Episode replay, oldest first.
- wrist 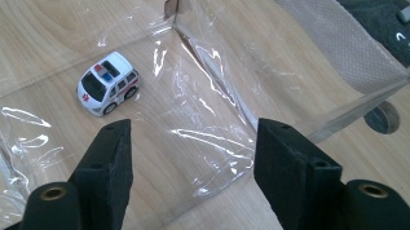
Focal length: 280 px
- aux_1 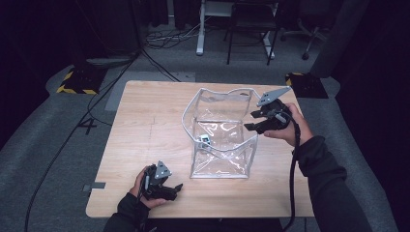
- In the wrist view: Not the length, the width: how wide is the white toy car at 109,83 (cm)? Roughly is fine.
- about 6 cm
